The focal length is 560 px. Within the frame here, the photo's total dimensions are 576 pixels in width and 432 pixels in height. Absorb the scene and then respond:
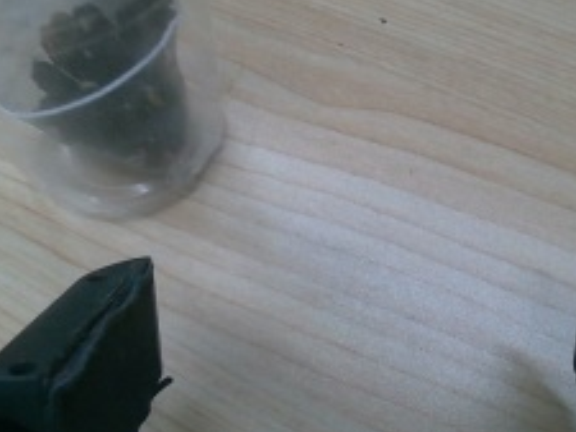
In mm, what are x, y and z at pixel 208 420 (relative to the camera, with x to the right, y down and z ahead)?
(-15, 39, 105)

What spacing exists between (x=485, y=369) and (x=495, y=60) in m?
0.088

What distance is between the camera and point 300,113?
0.145m

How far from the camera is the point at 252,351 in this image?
11.2 centimetres

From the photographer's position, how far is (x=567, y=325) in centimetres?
11.0

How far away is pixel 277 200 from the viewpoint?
0.430 feet

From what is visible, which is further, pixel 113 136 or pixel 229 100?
pixel 229 100

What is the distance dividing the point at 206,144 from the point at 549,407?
95 millimetres

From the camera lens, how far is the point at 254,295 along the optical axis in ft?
0.389

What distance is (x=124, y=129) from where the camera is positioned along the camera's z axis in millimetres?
122

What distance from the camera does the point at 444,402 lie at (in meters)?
0.104

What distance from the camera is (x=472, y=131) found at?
0.456 feet

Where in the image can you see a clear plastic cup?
[113,93]

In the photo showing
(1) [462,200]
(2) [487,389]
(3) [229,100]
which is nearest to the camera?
(2) [487,389]

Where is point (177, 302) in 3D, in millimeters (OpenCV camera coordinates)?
(-23, 19, 119)

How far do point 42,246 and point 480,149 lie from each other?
4.16 inches

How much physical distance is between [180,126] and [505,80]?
8.6 cm
